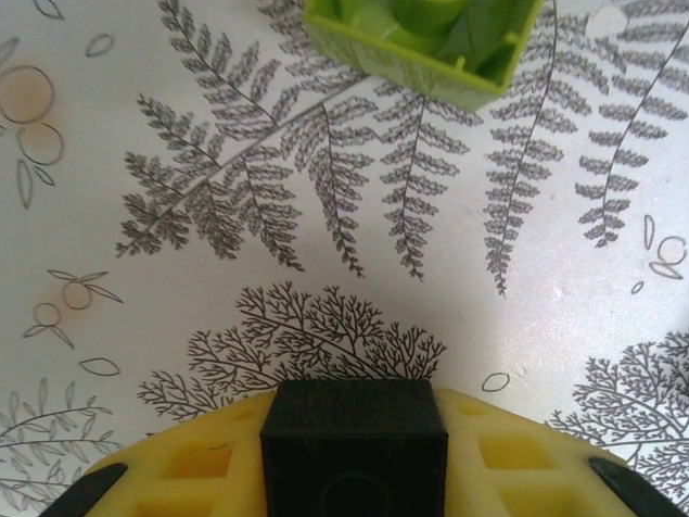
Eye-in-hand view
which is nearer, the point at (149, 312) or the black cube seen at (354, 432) black cube seen at (354, 432)
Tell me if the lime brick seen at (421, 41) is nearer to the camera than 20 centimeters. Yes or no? Yes.
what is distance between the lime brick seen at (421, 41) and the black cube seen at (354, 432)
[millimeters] 71
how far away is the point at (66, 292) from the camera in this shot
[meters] 0.096
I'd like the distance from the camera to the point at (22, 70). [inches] 3.4
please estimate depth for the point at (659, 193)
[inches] 3.3
